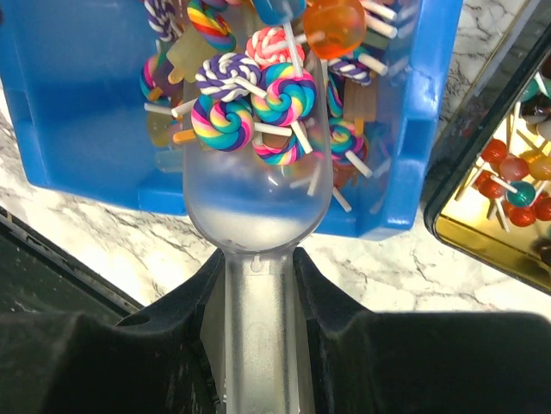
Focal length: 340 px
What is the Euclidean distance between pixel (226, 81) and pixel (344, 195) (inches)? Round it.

3 inches

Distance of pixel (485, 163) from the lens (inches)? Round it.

8 inches

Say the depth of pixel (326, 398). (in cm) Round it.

6 centimeters

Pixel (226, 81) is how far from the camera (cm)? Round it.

13 centimeters

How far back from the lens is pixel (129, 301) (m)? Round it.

0.31 meters

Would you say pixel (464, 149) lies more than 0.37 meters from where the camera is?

no

